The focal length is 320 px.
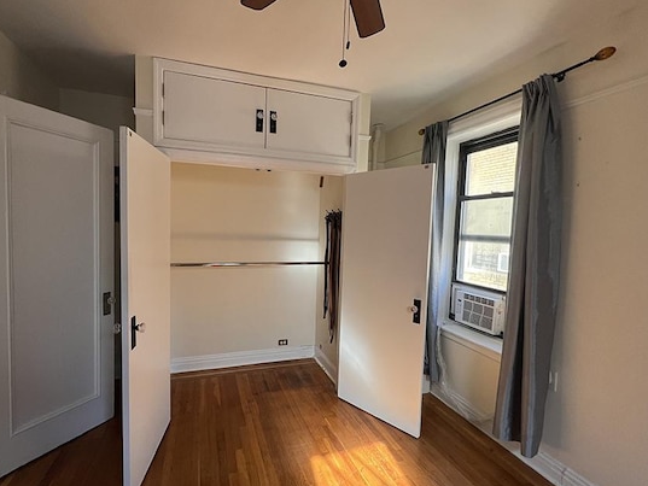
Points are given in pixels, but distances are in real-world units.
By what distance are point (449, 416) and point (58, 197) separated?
3135 millimetres

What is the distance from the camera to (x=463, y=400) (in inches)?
102

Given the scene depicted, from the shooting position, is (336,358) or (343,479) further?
(336,358)

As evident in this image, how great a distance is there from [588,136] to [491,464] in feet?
6.55

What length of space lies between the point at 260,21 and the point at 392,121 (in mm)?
1923

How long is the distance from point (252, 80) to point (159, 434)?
248cm

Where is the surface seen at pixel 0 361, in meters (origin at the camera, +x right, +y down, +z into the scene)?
(-1.75, 0.64, 1.60)

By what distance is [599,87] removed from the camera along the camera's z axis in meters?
1.80

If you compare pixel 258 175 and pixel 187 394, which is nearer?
pixel 187 394

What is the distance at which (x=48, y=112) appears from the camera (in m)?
1.76

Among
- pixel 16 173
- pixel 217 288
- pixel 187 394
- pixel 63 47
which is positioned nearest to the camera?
pixel 16 173

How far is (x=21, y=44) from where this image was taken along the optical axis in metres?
1.91

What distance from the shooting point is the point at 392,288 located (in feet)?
7.91

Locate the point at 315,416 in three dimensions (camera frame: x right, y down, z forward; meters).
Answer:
(-0.07, 1.34, 2.46)

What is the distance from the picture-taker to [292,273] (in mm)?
3449

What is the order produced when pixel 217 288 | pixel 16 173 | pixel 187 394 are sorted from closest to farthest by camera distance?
pixel 16 173
pixel 187 394
pixel 217 288

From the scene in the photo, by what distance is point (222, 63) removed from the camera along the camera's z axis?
2.12 meters

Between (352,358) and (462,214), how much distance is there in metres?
1.54

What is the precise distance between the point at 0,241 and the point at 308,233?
8.03 ft

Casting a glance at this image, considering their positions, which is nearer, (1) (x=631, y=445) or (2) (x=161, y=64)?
(1) (x=631, y=445)

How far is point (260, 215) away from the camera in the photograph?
10.8ft

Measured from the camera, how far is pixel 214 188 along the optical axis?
3.10 metres

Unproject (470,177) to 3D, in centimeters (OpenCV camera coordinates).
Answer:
(121, -55, 282)
